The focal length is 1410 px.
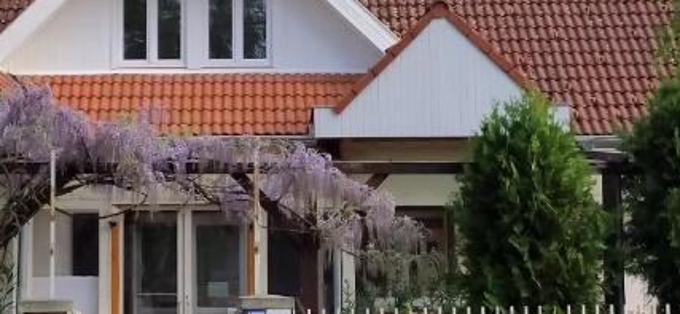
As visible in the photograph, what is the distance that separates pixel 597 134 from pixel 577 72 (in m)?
1.31

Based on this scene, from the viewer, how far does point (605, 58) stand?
17650 millimetres

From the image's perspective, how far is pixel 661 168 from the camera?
12.9 metres

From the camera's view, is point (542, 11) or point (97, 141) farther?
point (542, 11)

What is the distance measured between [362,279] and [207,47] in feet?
12.7

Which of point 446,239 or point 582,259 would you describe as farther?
point 446,239

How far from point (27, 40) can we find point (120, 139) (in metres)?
5.14

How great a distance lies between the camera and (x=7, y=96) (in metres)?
12.6

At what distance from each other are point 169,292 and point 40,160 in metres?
4.56

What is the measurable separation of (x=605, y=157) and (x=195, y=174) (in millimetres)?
3827

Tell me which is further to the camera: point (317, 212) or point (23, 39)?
point (23, 39)

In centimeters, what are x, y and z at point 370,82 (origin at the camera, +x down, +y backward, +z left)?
(-84, -1594, -34)

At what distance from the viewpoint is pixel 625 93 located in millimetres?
17122

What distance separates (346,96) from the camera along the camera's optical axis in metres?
16.0

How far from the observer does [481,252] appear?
12.8 meters

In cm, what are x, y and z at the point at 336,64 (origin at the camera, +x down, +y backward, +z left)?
(-116, -1768, 4)

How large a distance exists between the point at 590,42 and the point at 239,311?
25.2ft

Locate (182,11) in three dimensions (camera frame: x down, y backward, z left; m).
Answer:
(-1.83, -17.68, 1.99)

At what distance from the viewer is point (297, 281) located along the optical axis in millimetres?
16829

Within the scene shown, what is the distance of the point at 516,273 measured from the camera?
12.5 meters

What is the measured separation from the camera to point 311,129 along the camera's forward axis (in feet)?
52.7
